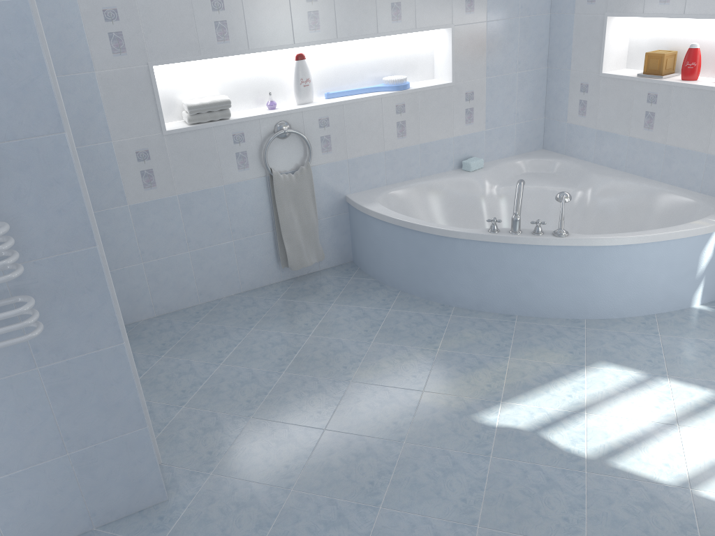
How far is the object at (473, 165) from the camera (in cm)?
404.2
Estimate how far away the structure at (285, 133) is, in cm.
346.6
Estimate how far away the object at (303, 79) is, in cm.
349.7
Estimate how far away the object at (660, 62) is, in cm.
347.5
